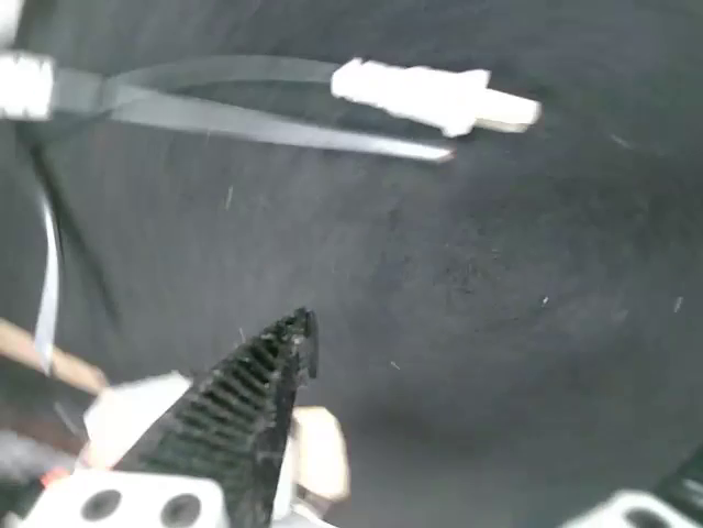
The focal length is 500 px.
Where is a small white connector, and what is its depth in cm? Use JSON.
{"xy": [433, 94], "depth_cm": 15.0}
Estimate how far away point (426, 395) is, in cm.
21.8
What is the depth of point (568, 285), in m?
0.18
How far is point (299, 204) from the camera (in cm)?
17.5
